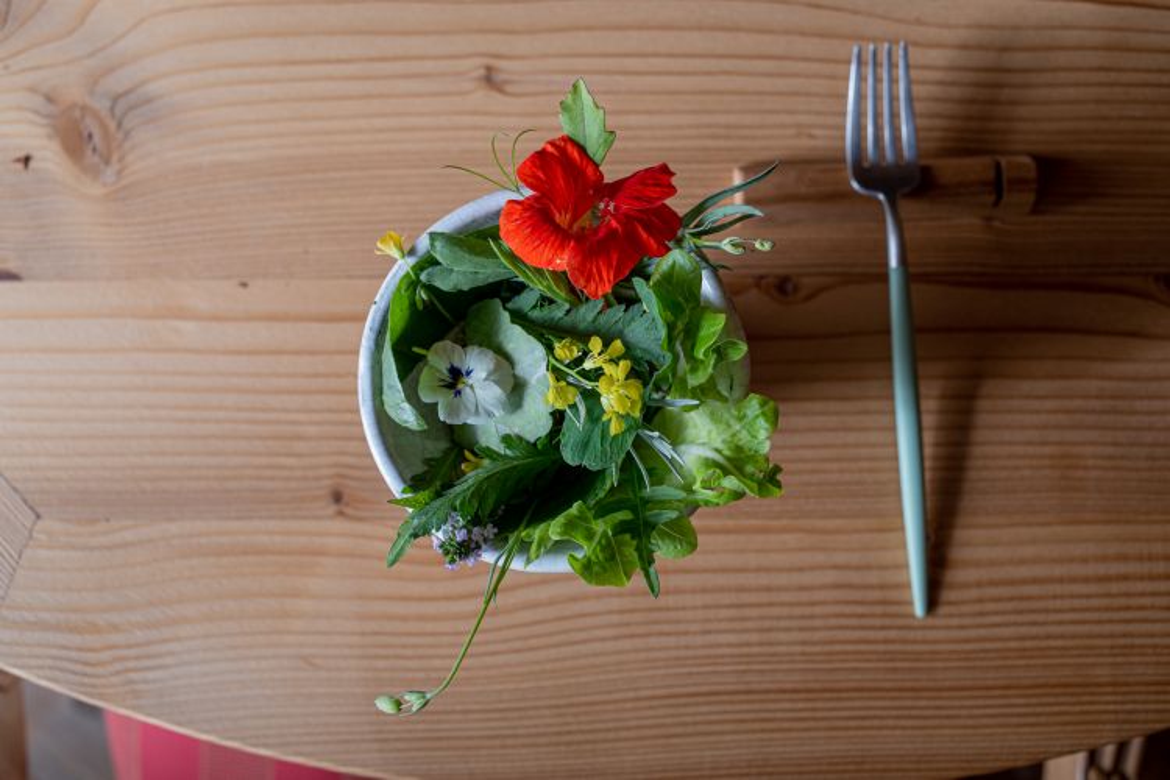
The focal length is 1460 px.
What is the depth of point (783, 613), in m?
0.609
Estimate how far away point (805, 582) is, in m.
0.609
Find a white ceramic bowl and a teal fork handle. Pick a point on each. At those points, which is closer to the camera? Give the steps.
White ceramic bowl: at (392, 431), depth ≈ 51.1 cm
Teal fork handle: at (908, 437), depth ≈ 59.0 cm
Comparison: 51.1 < 59.0
Closer to the camera: white ceramic bowl
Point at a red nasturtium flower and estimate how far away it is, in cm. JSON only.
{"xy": [588, 217], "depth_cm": 45.1}
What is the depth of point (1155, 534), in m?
0.606
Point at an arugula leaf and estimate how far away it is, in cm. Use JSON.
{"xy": [481, 489], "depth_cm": 48.1}
